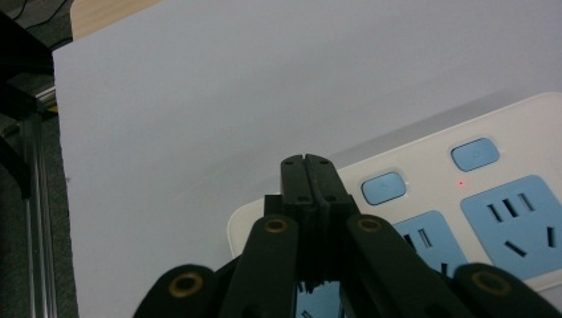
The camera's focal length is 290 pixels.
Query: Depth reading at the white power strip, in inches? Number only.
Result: 4.8
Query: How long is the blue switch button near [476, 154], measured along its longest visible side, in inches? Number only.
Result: 0.7
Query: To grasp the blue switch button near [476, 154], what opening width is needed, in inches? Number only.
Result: 0.4
